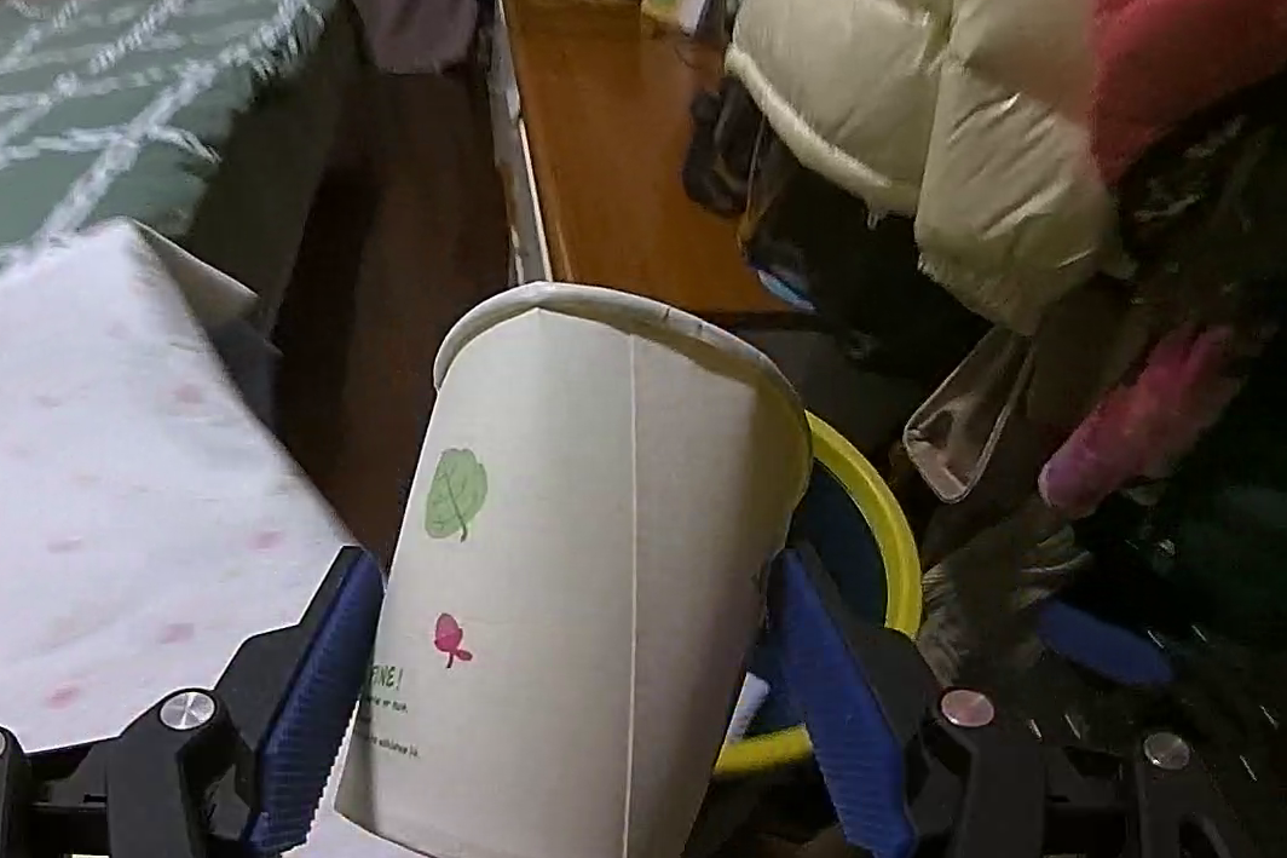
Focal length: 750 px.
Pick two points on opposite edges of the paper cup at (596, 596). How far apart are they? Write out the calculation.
Physical span: about 5.5 cm
Endpoints: (399, 533), (753, 647)
Span in pixels = sqrt((753 - 399)^2 + (647 - 533)^2) = 372 px
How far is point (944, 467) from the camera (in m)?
0.456
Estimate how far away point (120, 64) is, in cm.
115.3
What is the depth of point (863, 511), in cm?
38.4
